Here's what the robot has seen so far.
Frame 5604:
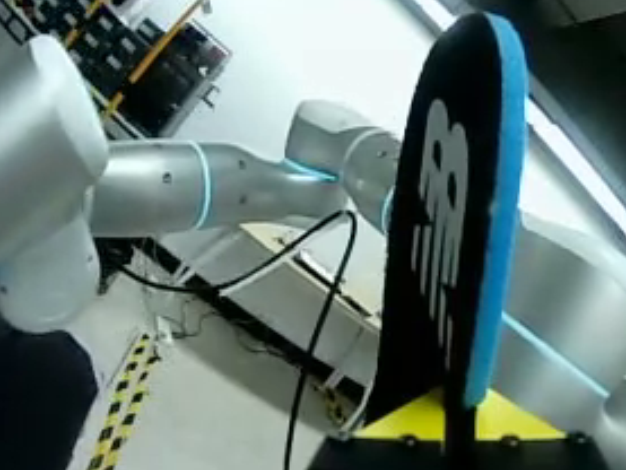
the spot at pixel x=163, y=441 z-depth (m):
1.78
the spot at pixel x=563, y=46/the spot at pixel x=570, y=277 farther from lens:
spot at pixel x=563, y=46
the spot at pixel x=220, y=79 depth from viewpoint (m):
2.95
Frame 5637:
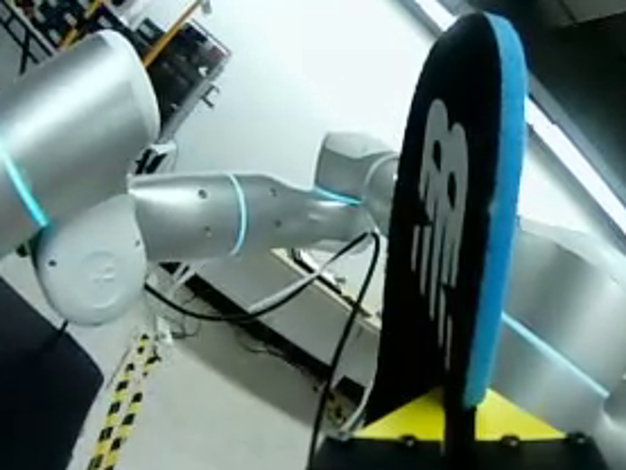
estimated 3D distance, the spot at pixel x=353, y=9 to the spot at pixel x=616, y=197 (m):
2.32
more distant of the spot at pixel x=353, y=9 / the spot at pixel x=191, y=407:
spot at pixel x=353, y=9
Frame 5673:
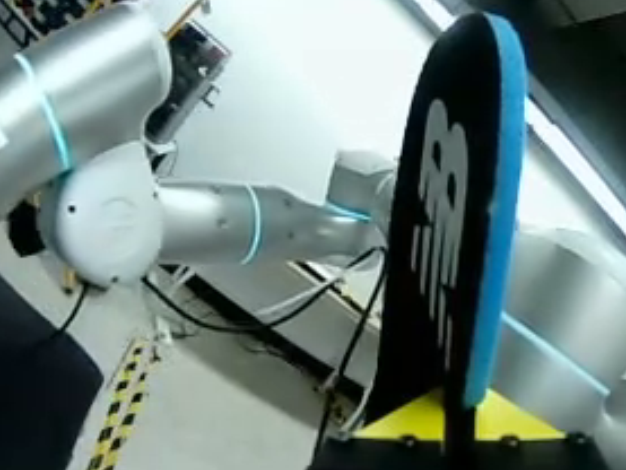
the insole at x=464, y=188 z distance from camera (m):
0.10
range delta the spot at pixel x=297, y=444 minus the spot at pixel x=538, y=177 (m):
-0.81
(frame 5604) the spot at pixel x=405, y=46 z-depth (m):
3.00
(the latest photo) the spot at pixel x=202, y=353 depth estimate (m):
2.66
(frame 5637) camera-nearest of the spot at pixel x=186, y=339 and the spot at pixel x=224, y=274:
spot at pixel x=186, y=339
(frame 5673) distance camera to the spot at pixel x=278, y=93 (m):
3.00
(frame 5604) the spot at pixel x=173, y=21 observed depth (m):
2.84
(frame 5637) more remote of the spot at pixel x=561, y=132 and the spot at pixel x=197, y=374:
spot at pixel x=561, y=132
